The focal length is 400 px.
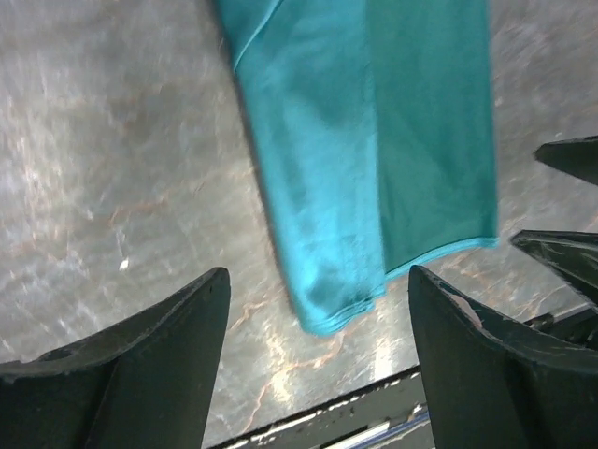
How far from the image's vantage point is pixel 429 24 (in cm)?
23.8

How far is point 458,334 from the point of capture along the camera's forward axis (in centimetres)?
9.2

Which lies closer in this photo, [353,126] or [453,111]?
[353,126]

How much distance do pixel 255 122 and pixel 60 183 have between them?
0.326 ft

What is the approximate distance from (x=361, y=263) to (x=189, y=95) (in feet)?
0.500

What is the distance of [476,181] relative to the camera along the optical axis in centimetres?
28.9

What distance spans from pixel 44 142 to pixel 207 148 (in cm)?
7.4

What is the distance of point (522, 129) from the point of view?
30.2 cm

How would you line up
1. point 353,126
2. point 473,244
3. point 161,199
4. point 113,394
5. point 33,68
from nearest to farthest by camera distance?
point 113,394
point 33,68
point 161,199
point 353,126
point 473,244

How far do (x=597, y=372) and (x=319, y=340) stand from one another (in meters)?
0.263

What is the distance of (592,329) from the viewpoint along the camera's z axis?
432 mm

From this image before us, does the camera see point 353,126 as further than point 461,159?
No

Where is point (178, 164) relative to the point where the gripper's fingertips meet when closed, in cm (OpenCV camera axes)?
(-7.0, -5.1, 6.7)

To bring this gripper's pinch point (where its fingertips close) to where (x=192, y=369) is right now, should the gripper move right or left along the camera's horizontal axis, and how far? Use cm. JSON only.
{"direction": "left", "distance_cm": 3.4}

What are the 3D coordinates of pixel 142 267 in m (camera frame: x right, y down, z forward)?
(-0.087, 0.024, 0.230)

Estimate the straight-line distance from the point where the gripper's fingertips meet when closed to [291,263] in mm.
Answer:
106

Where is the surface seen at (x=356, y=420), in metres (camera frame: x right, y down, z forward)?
(0.051, 0.172, 0.351)

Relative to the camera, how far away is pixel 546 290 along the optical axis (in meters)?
0.393

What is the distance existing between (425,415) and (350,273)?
0.679 feet

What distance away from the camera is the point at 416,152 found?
266 mm

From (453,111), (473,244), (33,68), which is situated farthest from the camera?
(473,244)

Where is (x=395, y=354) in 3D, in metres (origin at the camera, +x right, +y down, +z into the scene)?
(0.083, 0.111, 0.340)

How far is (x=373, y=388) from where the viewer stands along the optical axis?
34.5 centimetres

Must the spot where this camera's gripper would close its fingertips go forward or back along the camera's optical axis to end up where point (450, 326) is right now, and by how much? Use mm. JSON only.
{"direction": "back", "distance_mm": 52}

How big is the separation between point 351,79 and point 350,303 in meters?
0.149

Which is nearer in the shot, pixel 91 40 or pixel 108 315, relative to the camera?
pixel 91 40

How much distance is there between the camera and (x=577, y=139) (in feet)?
0.818
